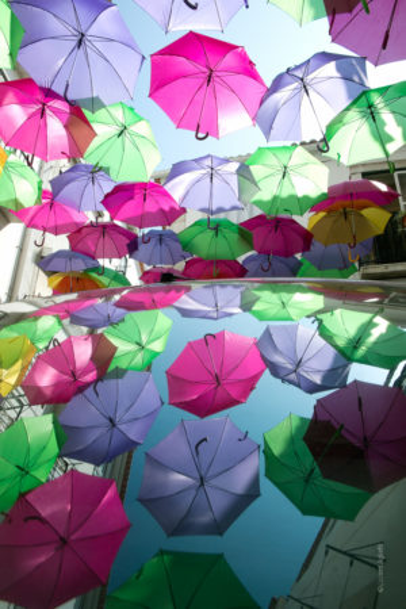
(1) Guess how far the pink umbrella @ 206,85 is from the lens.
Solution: about 194.9 in
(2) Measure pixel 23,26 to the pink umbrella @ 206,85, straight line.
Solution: about 60.7 in
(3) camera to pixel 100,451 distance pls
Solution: about 30.9 in
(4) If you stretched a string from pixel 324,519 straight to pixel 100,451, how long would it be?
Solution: about 11.8 in
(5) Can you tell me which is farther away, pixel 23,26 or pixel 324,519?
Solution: pixel 23,26
